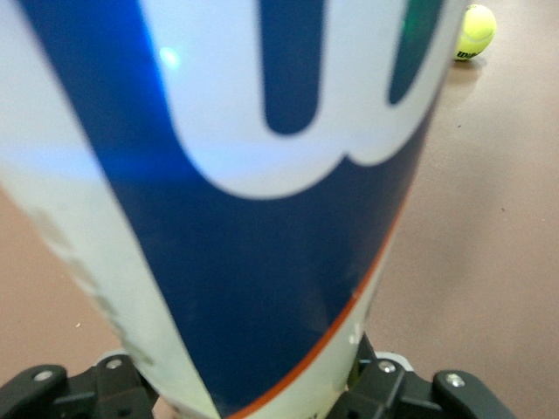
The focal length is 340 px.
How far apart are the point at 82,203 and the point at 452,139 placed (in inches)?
13.94

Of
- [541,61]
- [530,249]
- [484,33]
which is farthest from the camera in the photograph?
[541,61]

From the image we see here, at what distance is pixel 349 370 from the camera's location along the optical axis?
117mm

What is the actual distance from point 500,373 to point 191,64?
20.8 cm

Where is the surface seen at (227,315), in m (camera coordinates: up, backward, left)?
(-0.019, -0.064, 0.010)

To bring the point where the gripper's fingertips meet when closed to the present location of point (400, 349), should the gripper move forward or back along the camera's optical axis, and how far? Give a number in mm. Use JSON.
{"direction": "forward", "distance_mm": 20}

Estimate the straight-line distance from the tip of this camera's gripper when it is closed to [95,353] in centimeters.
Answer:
9.7

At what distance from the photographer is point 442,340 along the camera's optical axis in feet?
0.61

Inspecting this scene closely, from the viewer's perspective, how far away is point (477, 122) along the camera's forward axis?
1.169 ft

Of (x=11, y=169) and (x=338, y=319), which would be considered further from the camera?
(x=338, y=319)

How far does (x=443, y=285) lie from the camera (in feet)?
0.70

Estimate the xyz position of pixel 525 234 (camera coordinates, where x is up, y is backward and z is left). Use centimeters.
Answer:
(-1.5, -24.2, -17.5)

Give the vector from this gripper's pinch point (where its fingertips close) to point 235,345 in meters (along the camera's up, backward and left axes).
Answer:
(0.035, 0.095, -0.001)

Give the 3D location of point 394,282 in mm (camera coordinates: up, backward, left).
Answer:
(-44, -215, -72)

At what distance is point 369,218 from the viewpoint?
0.210 ft

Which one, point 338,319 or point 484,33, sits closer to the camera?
point 338,319

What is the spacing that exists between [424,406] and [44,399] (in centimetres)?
11.0

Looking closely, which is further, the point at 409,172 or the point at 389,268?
the point at 389,268

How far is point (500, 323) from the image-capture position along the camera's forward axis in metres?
0.19

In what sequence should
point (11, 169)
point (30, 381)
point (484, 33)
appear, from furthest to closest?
point (484, 33), point (30, 381), point (11, 169)

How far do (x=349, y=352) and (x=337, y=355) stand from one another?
1.5 cm

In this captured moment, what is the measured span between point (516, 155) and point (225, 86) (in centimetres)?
35.1

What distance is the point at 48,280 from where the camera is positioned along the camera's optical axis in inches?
8.73

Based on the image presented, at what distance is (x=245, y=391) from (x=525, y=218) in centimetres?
26.0

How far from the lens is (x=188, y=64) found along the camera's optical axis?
4.2cm

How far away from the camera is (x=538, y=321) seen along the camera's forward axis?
19.4 centimetres

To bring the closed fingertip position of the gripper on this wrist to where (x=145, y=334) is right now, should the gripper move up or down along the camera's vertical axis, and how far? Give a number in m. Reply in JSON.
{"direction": "up", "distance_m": 0.037}
